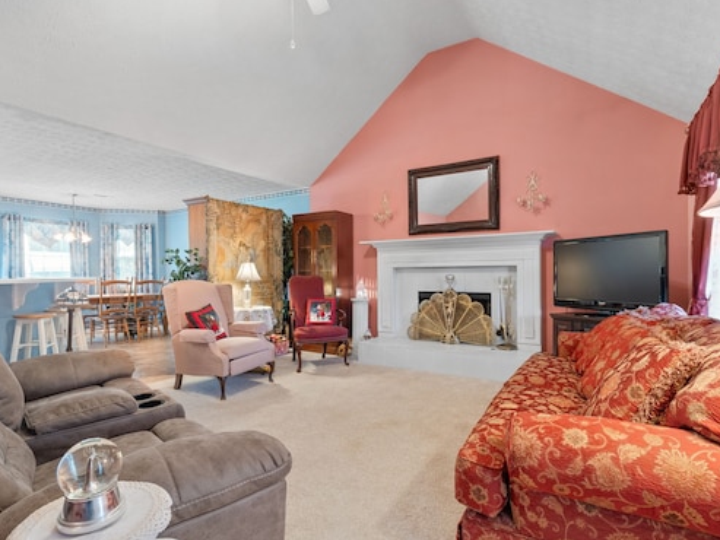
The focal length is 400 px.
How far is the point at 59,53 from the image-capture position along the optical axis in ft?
9.70

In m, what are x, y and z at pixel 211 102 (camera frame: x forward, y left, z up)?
(3.96, 1.46, 1.64)

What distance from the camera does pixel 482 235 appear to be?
4.21 metres

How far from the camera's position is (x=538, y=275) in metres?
4.01

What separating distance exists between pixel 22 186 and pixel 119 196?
1318 mm

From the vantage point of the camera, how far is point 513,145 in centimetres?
428

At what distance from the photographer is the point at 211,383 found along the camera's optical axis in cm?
388

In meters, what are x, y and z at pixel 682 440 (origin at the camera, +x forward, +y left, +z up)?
(1.04, -0.86, -0.45)

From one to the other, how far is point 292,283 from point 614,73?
3.79m

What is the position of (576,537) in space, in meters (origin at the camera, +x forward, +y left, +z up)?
(1.15, -0.64, -0.79)

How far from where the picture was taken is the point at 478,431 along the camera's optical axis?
1.49 meters

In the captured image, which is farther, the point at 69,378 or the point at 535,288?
the point at 535,288

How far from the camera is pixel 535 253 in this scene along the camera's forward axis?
158 inches

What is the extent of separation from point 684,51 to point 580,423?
8.84 ft

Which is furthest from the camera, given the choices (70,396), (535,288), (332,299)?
(332,299)

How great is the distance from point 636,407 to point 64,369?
237 cm

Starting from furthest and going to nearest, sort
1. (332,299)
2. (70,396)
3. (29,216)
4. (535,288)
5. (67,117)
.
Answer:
(29,216), (332,299), (535,288), (67,117), (70,396)

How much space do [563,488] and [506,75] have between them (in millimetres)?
4339

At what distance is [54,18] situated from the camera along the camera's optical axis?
108 inches

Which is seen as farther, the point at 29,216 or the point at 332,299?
the point at 29,216

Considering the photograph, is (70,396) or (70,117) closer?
(70,396)

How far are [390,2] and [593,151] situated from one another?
2426 mm

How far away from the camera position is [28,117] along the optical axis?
12.5ft
